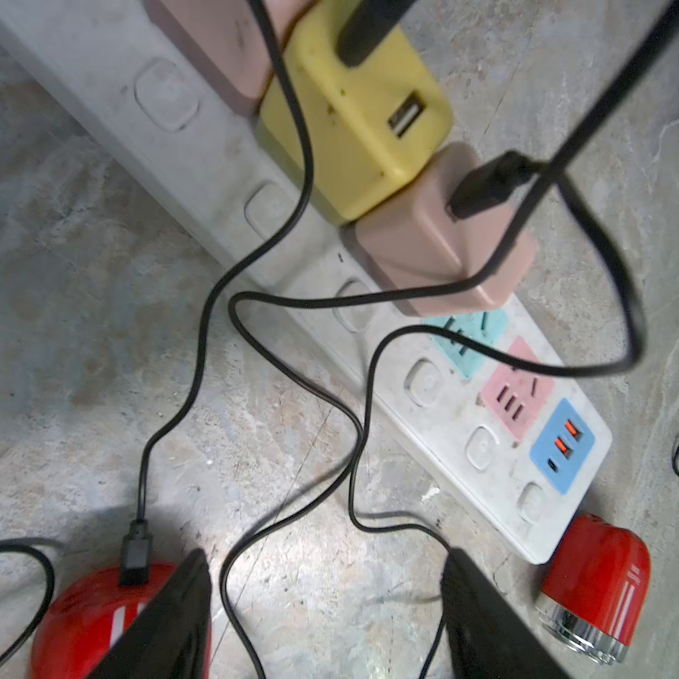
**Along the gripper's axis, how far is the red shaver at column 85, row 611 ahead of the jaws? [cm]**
0.7 centimetres.

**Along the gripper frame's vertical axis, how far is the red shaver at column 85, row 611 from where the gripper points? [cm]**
Down by 3.3 centimetres.

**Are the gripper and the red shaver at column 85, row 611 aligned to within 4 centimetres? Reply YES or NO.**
NO.

